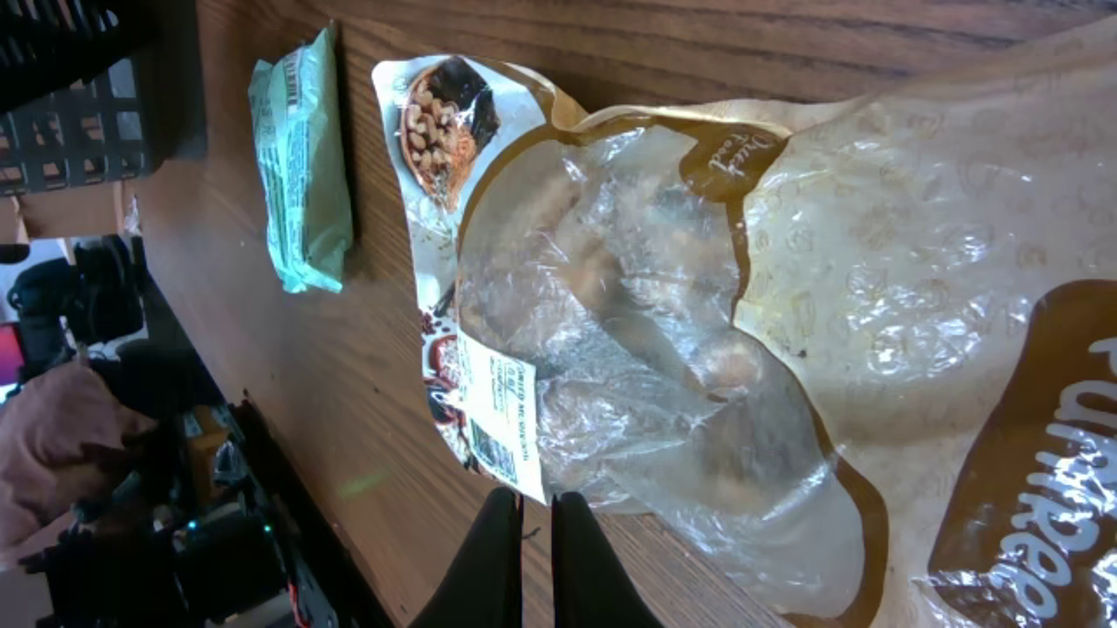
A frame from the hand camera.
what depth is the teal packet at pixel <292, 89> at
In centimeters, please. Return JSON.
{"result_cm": 26.4}
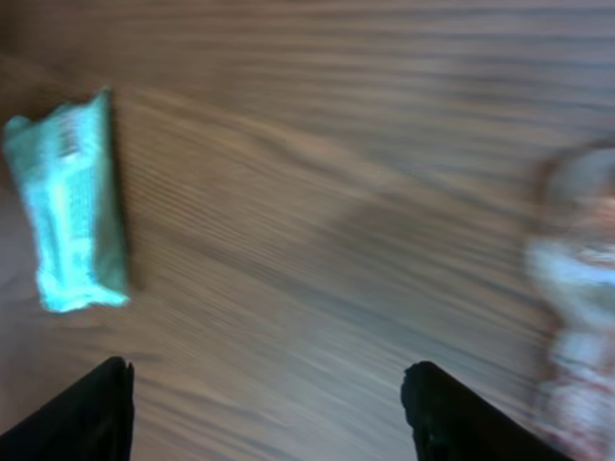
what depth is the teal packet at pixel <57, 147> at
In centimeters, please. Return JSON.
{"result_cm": 24.2}
